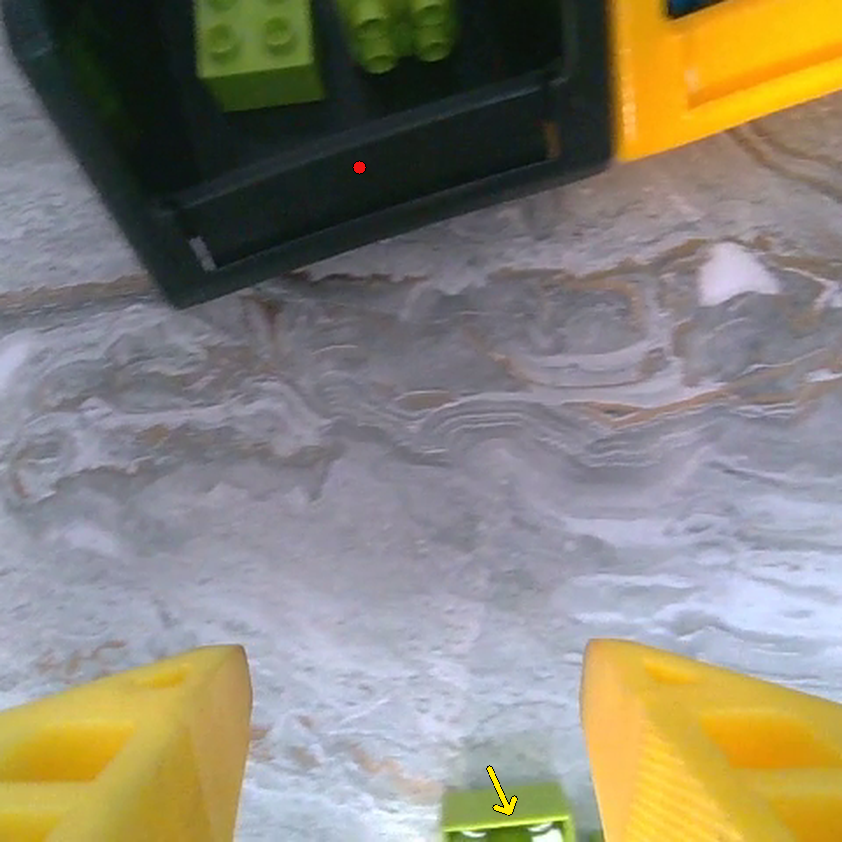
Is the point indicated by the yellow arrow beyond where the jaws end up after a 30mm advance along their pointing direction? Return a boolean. true
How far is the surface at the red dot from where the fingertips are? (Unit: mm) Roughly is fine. 120mm
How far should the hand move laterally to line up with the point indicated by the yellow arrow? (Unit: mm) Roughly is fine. right by 25mm
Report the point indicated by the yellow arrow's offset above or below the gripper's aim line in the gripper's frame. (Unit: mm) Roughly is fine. down by 88mm
